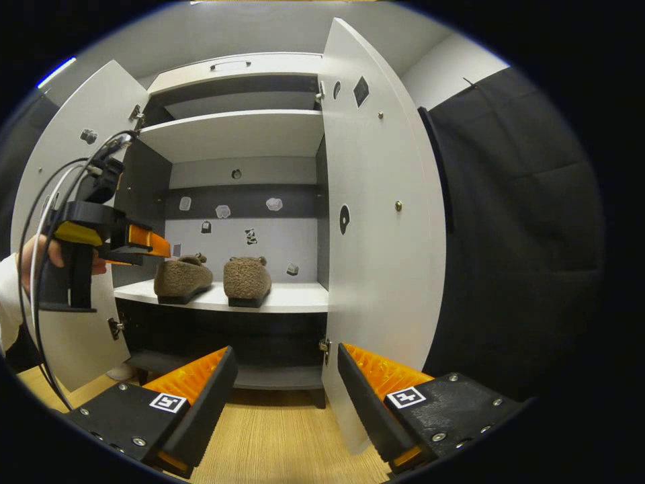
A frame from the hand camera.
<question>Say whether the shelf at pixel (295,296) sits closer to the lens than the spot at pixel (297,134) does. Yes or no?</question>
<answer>yes</answer>
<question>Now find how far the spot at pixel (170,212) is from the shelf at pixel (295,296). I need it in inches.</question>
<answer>Estimated: 20.3 in.</answer>
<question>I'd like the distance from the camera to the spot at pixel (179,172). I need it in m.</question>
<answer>The depth is 0.567 m.</answer>
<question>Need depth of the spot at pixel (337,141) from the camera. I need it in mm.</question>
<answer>The spot at pixel (337,141) sits about 313 mm away.</answer>
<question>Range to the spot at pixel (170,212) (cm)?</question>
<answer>Looks like 56.4 cm.</answer>
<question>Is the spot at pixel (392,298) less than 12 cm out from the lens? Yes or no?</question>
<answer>no</answer>
